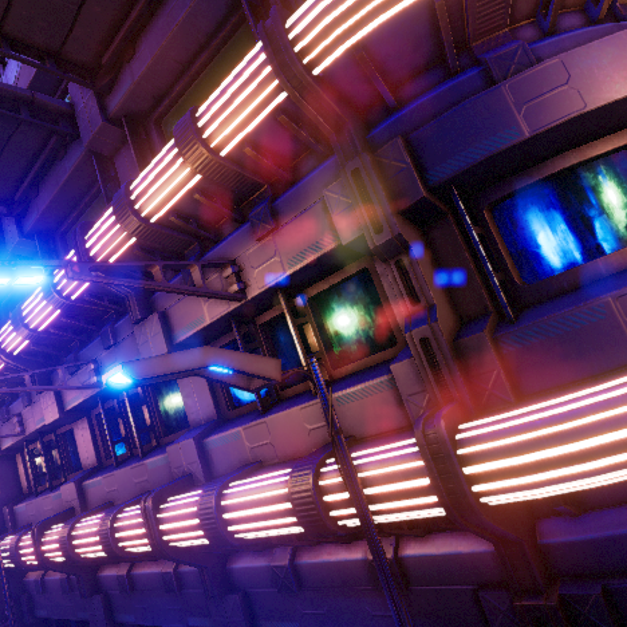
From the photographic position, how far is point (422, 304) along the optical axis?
177 inches

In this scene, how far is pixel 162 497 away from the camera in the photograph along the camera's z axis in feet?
23.5

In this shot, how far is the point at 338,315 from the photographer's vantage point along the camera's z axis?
633 centimetres

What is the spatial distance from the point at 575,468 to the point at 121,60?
9340 millimetres

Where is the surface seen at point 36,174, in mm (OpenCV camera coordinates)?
(-6383, -3284, 10358)

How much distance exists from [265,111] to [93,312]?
6.22m

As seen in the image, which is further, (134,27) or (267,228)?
(134,27)

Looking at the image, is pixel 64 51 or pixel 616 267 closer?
pixel 616 267

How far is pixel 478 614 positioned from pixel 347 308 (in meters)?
3.81

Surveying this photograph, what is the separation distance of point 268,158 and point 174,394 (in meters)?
5.67

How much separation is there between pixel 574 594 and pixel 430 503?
1.52 meters

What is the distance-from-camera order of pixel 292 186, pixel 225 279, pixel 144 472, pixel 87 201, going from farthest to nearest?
pixel 87 201, pixel 144 472, pixel 225 279, pixel 292 186

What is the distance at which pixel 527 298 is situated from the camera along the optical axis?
14.7 feet

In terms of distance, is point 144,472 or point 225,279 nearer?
point 225,279

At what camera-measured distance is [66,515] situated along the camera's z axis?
1066 centimetres

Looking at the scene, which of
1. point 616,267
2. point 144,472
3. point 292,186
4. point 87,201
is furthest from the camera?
point 87,201

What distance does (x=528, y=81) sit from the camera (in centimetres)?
394

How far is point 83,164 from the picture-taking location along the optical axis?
31.5 feet

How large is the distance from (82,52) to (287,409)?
24.2ft

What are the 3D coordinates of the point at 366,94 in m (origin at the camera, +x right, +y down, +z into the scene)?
(0.64, -2.63, 4.88)

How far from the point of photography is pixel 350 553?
5795 mm

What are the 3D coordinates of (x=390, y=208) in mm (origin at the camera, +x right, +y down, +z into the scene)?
(836, -1140, 4455)

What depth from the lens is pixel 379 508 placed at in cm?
432
